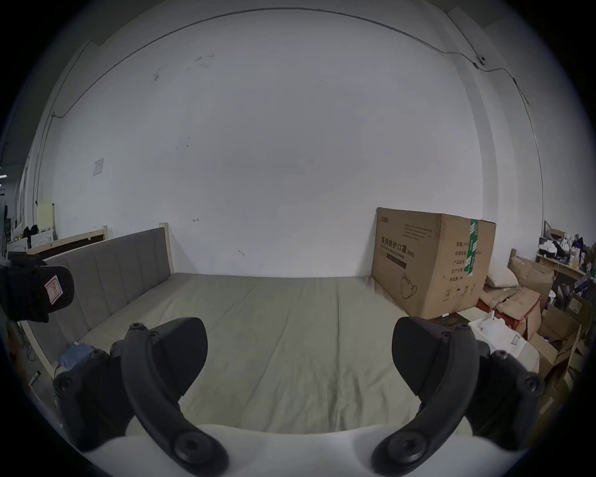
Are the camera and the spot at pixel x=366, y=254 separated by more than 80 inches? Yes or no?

no

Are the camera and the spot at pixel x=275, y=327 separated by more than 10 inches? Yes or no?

yes

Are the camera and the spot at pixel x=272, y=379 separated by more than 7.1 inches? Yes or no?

yes

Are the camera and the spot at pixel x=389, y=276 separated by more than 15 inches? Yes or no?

yes

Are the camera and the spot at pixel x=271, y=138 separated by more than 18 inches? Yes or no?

yes

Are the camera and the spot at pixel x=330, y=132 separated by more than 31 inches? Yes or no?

yes

